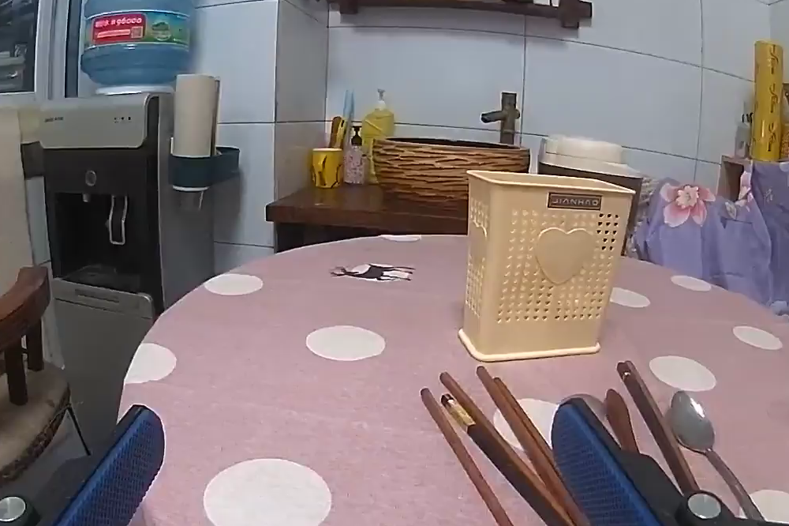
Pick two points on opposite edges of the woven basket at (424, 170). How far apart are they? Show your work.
Real size ≈ 13.1 cm
Edge pixels: (450, 201), (452, 140)
Size in pixels = √((452 − 450)² + (201 − 140)²) = 61 px
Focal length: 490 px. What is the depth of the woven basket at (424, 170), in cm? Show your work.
Depth = focal length × real size / size in pixels = 490 × 13.1 / 61 = 105.2 cm
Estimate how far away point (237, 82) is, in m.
1.056
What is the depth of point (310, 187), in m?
1.297
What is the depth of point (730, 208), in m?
0.844
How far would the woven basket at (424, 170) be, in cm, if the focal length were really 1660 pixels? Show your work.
Depth = focal length × real size / size in pixels = 1660 × 13.1 / 61 = 356.5 cm
